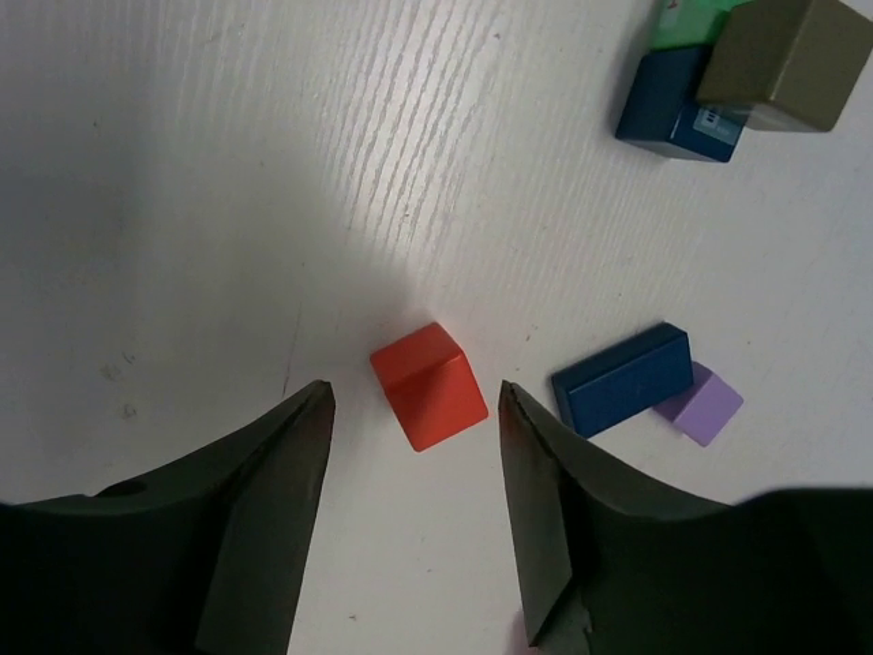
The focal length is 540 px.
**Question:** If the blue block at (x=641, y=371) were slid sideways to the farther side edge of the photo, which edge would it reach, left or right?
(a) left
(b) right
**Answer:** (a)

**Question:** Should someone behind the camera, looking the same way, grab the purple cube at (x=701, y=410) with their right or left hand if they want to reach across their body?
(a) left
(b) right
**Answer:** (a)

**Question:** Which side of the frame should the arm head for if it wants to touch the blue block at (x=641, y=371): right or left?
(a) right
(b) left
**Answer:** (a)

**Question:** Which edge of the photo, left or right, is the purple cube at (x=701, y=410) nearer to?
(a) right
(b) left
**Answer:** (a)

